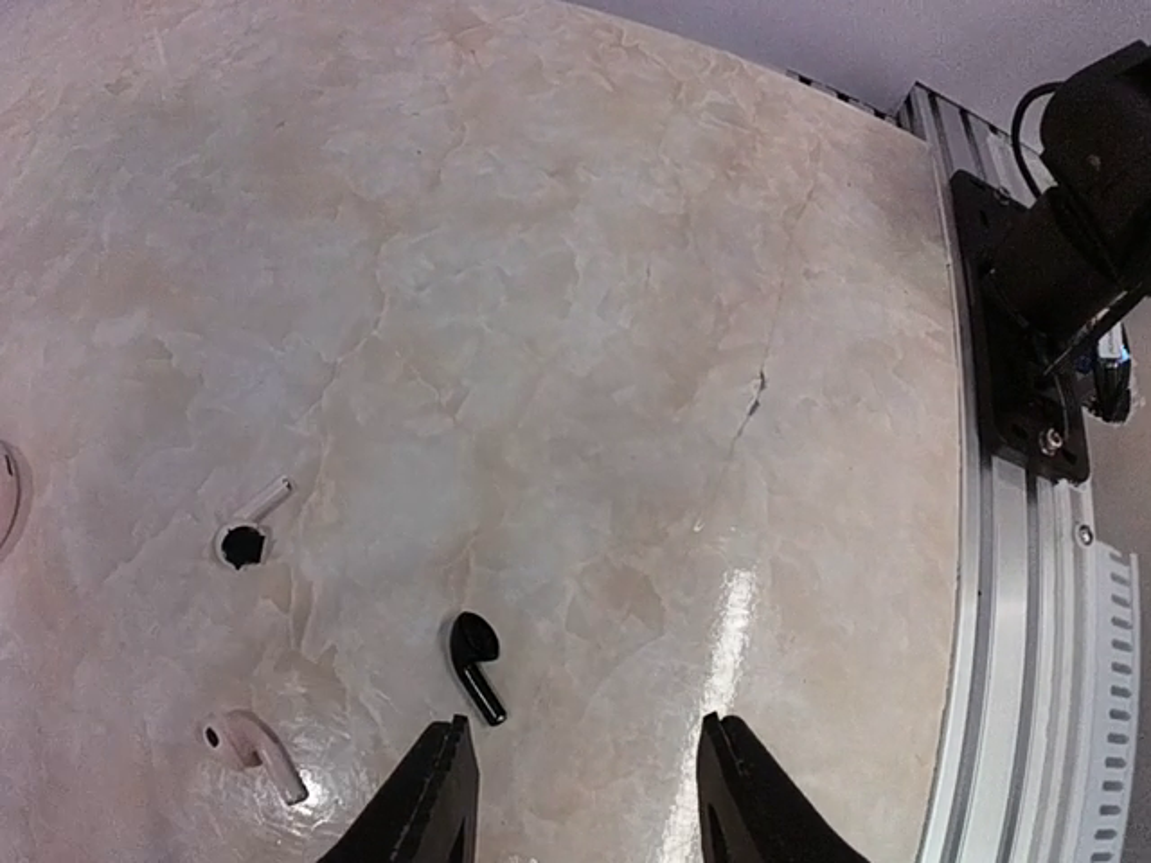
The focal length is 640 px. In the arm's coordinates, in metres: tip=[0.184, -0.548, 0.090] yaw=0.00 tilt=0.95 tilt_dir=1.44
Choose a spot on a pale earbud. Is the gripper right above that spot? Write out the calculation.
Pale earbud: pixel (254, 752)
Spot straight below the gripper: (538, 743)
Gap right in the image ≈ -0.080 m
Gap up in the image ≈ -0.008 m
Image right, in the arm's axes = (cos(yaw), sin(yaw)) = (cos(0.00), sin(0.00)) = (1.000, 0.000)
Image up, in the arm's axes = (-sin(yaw), cos(yaw)) = (0.000, 1.000)
Move = gap right × image right + gap up × image up = -0.080 × (1.000, 0.000) + (-0.008) × (0.000, 1.000) = (-0.080, -0.008) m
Goal = tip + move = (0.184, -0.548) + (-0.080, -0.008) = (0.104, -0.556) m
Distance to move = √((-0.080)² + (-0.008)²) = 0.080 m
Lined up (within 0.02 m)? 0.080 ≥ 0.02, so no
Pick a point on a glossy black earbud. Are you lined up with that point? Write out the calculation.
Glossy black earbud: pixel (472, 671)
Spot straight below the gripper: (538, 743)
Gap right in the image ≈ -0.018 m
Gap up in the image ≈ 0.021 m
Image right, in the arm's axes = (cos(yaw), sin(yaw)) = (cos(0.00), sin(0.00)) = (1.000, 0.000)
Image up, in the arm's axes = (-sin(yaw), cos(yaw)) = (0.000, 1.000)
Move = gap right × image right + gap up × image up = -0.018 × (1.000, 0.000) + 0.021 × (0.000, 1.000) = (-0.018, 0.021) m
Goal = tip + move = (0.184, -0.548) + (-0.018, 0.021) = (0.166, -0.527) m
Distance to move = √((-0.018)² + 0.021²) = 0.028 m
Lined up (within 0.02 m)? 0.028 ≥ 0.02, so no
